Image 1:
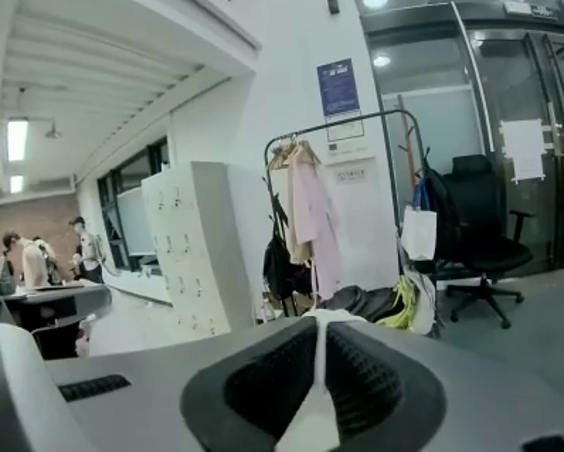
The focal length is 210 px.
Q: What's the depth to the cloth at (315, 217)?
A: 129 centimeters
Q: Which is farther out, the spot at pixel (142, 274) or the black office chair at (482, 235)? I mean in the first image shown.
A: the spot at pixel (142, 274)
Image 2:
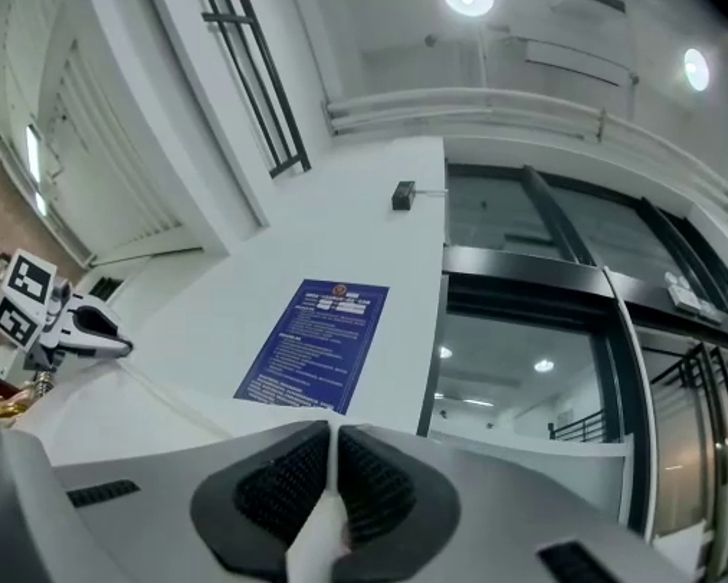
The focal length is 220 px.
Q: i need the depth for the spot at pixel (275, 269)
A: 84 centimeters
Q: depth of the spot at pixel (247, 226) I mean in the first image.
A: 224 centimeters
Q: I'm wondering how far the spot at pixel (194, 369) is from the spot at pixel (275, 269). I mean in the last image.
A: 49 centimeters
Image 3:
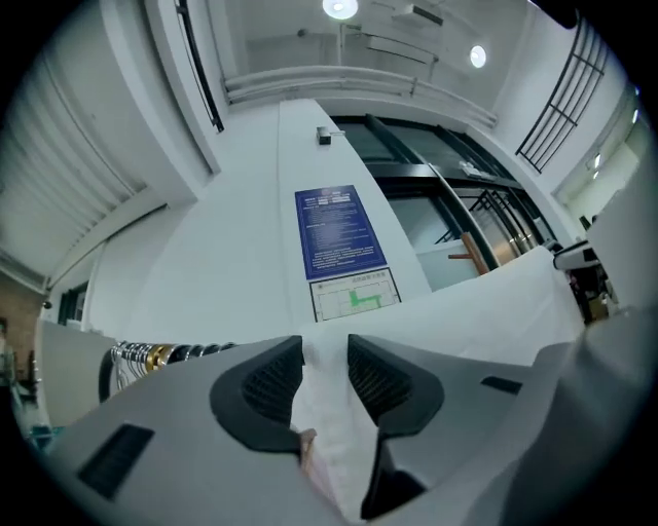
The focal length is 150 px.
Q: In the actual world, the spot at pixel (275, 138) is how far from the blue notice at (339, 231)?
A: 110 centimeters
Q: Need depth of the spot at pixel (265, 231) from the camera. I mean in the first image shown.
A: 215 centimeters
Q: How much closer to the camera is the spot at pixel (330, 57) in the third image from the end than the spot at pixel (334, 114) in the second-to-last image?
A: 103 centimeters
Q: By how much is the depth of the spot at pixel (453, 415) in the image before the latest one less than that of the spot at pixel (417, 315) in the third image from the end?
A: 38 centimeters
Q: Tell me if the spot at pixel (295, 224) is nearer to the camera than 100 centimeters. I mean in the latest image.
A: yep
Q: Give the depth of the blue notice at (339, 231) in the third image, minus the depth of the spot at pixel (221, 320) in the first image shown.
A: -148 centimeters
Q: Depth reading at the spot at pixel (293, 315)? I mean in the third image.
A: 48 centimeters
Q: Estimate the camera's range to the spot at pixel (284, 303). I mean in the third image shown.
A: 50 centimeters
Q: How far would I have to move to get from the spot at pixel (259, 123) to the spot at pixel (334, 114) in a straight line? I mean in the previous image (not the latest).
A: 162 centimeters
